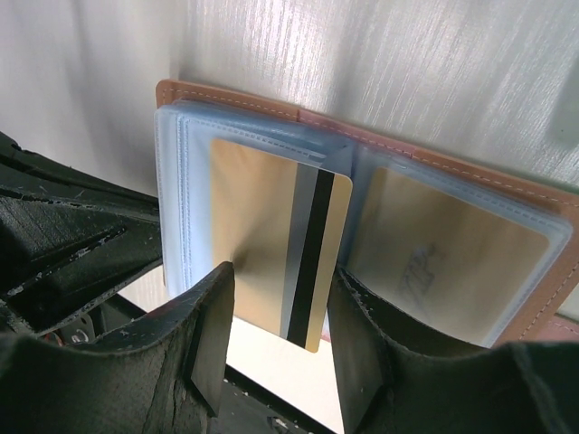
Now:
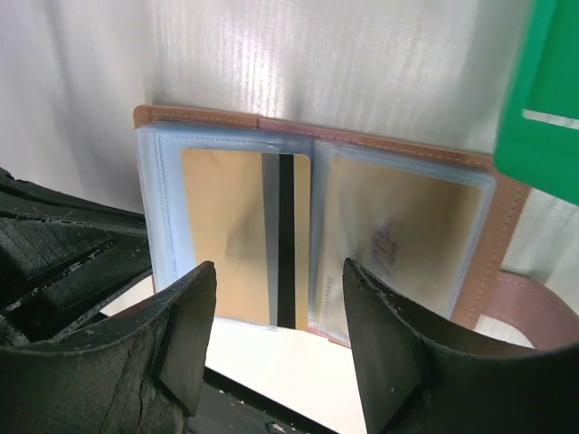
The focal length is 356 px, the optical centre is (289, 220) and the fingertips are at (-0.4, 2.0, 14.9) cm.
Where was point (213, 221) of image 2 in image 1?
[235, 221]
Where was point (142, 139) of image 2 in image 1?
[162, 121]
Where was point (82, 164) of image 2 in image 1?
[96, 135]
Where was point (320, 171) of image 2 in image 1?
[360, 183]
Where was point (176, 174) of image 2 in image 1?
[198, 164]
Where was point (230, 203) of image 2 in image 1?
[256, 205]
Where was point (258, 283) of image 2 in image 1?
[277, 290]
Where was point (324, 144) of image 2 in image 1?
[371, 151]
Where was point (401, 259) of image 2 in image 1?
[435, 290]
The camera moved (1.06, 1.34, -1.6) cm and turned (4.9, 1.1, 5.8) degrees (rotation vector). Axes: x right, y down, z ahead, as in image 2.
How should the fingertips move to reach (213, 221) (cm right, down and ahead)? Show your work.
In image 1: (235, 221)
Lens distortion: small
Corrected for the turn = (235, 221) rotated by (-4.9, -1.1, -5.8) degrees = (230, 257)
Parallax in y = 257 - 221 = 36 px
Pixels from centre = 257 - 220 = 37 px
Depth = (focal length × move down - pixels from centre × move ahead) / parallax = (356 × 1.34 - 37 × (-1.6)) / 36 = (477.04 - (-59.2)) / 36 = 536.24 / 36 = 14.9 cm
Right of the camera = (x - centre x) × depth / focal length = (213 - 289) × 14.9 / 356 = -3.2 cm
Down from the camera = (y - centre y) × depth / focal length = (221 - 220) × 14.9 / 356 = 0.0 cm
Offset = (right, down, depth) - fingertips = (-3.2, 0.0, 14.9) - (-0.4, 2.0, 14.9) = (-2.8, -2.0, 0.0) cm
Between the fingers? maybe
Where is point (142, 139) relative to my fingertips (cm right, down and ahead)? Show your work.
In image 1: (162, 121)
Lens distortion: small
Corrected for the turn = (162, 121) rotated by (-4.9, -1.1, -5.8) degrees = (149, 166)
Parallax in y = 166 - 139 = 27 px
Pixels from centre = 166 - 220 = -54 px
Depth = (focal length × move down - pixels from centre × move ahead) / parallax = (356 × 1.34 - (-54) × (-1.6)) / 27 = (477.04 - 86.4) / 27 = 390.64 / 27 = 14.5 cm
Right of the camera = (x - centre x) × depth / focal length = (142 - 289) × 14.5 / 356 = -6.0 cm
Down from the camera = (y - centre y) × depth / focal length = (139 - 220) × 14.5 / 356 = -3.3 cm
Offset = (right, down, depth) - fingertips = (-6.0, -3.3, 14.5) - (-0.4, 2.0, 14.9) = (-5.6, -5.3, -0.4) cm
Between the fingers? no
